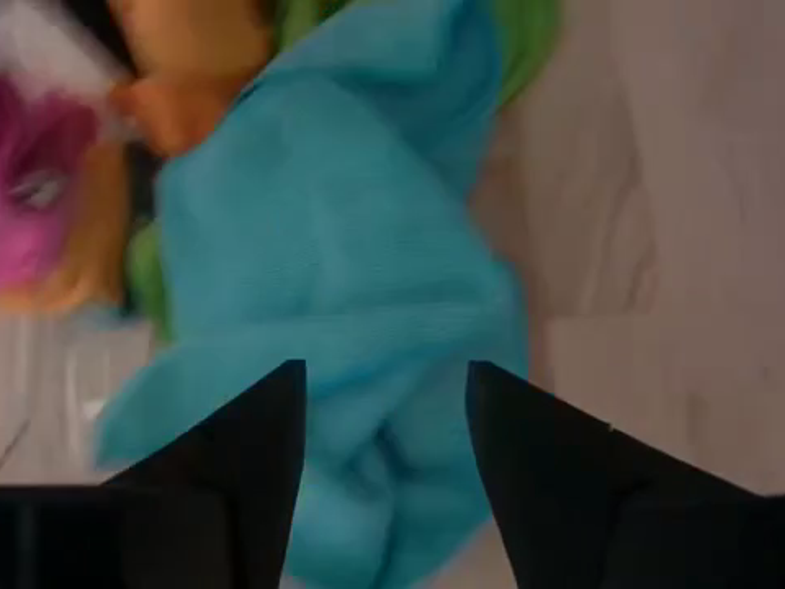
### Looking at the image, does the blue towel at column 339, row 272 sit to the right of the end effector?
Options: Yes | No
No

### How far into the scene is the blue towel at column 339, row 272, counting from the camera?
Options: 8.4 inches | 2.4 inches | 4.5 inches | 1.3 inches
8.4 inches

